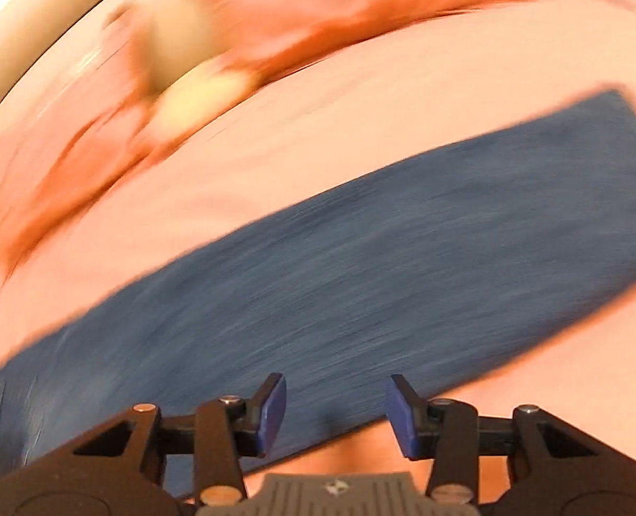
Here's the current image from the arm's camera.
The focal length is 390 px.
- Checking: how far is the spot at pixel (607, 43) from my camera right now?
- 38.4 centimetres
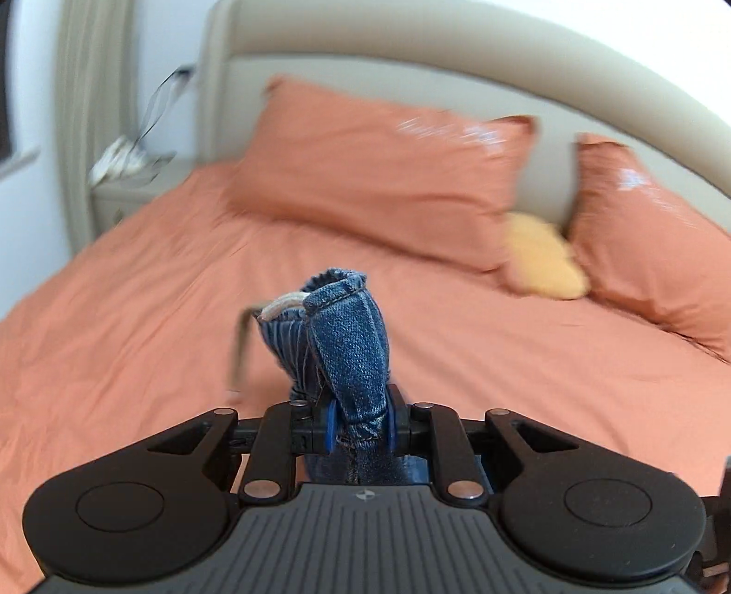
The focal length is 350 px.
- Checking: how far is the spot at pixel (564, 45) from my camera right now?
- 65.8 centimetres
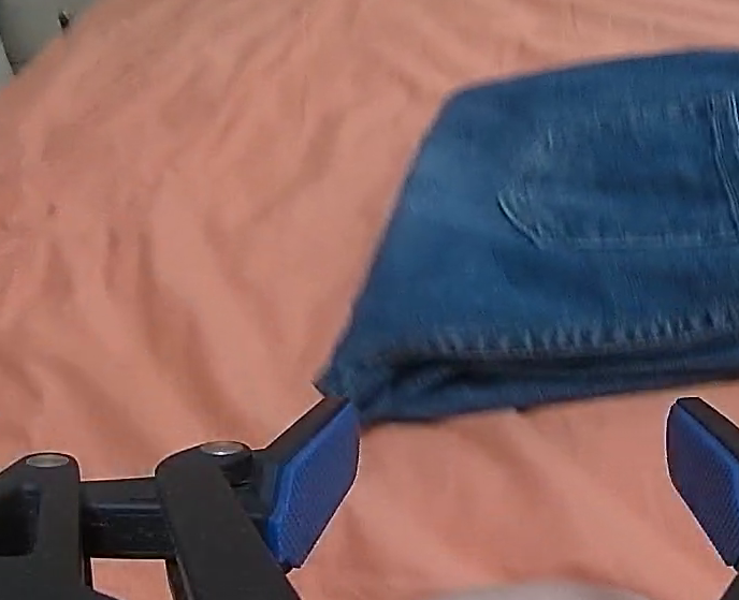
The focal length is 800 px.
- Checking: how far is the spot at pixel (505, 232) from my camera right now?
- 42.9 centimetres
